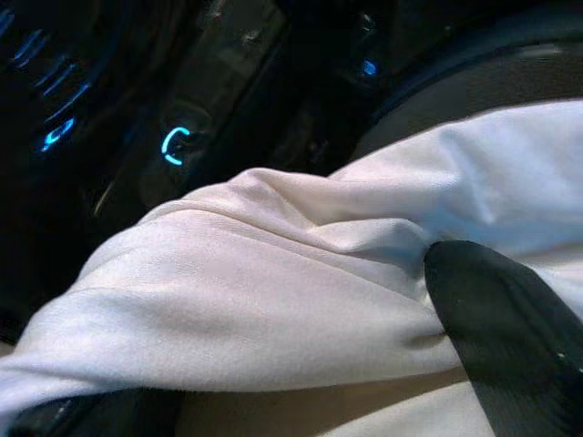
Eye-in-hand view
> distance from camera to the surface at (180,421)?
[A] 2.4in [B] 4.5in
[A]
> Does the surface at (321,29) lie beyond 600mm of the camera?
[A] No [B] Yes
[A]
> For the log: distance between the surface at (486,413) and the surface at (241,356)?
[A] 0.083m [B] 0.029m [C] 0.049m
[C]
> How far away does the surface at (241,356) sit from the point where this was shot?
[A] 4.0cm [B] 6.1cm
[B]
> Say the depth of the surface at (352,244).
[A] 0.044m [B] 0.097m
[B]
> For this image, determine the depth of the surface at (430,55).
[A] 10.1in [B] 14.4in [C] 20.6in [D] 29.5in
[B]
